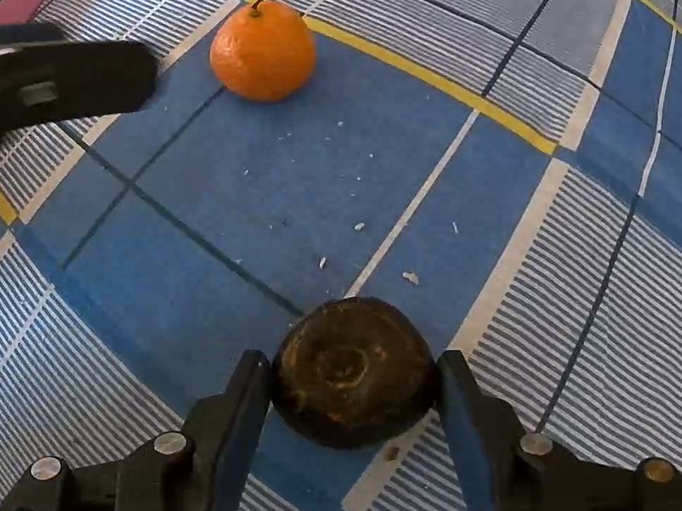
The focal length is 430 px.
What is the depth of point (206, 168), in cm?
15.9
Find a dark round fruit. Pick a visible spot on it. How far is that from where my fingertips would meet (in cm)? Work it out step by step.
Where the fingertips would meet: pixel (354, 363), depth ≈ 12.9 cm
Dark round fruit: pixel (354, 380), depth ≈ 10.9 cm
Forward = object depth - fingertip depth = 10.9 - 12.9 = -2.0 cm
Right of the fingertips ≈ 0.0 cm
Down from the fingertips ≈ -0.1 cm
Total distance = sqrt(forward^2 + right^2 + down^2) = sqrt((-2.0)^2 + 0.0^2 + (-0.1)^2) = 2.0 cm
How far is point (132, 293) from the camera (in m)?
0.141
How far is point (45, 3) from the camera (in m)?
0.203
